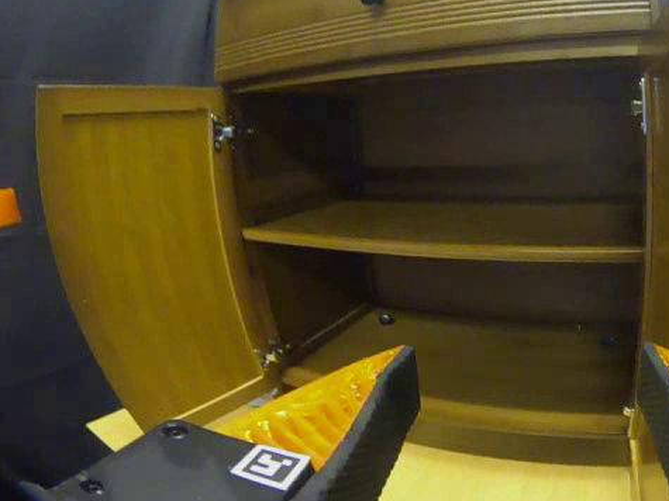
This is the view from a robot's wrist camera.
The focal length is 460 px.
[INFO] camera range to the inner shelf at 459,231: 52.4 centimetres
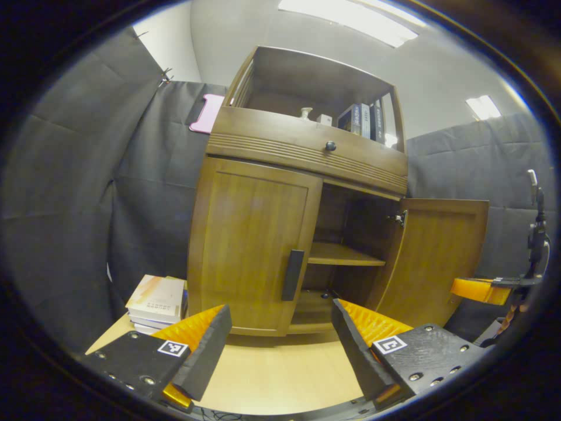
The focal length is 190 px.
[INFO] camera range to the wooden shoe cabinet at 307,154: 42.6 centimetres
